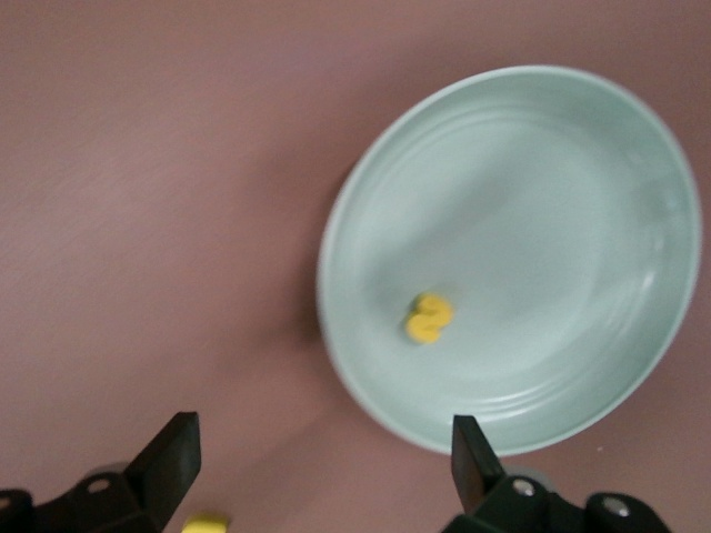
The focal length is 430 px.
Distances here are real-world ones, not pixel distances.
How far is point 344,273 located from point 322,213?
3.2 centimetres

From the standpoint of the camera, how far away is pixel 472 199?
22.2cm

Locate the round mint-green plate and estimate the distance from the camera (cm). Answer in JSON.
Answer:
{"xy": [578, 144], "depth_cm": 21.9}

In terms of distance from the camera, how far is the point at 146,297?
21.4cm

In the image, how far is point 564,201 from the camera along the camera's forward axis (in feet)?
0.75

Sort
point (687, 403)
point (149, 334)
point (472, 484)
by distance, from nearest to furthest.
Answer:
point (472, 484)
point (149, 334)
point (687, 403)

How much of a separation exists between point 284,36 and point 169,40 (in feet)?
0.17

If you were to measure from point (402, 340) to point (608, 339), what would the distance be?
0.400 feet

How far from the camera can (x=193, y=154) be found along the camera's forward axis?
0.20 meters

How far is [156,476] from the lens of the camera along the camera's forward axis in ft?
0.38

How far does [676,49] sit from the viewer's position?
22.4 centimetres

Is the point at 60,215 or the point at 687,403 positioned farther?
the point at 687,403

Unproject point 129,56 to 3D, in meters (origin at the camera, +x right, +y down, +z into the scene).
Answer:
(-0.101, -0.094, 0.188)

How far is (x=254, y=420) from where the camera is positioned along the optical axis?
23.8cm

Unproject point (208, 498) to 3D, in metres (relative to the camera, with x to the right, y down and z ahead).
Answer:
(-0.087, 0.133, 0.246)

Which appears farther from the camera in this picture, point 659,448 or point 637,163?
point 659,448

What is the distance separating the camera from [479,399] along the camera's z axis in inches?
9.79

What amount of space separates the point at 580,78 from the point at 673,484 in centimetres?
28.6
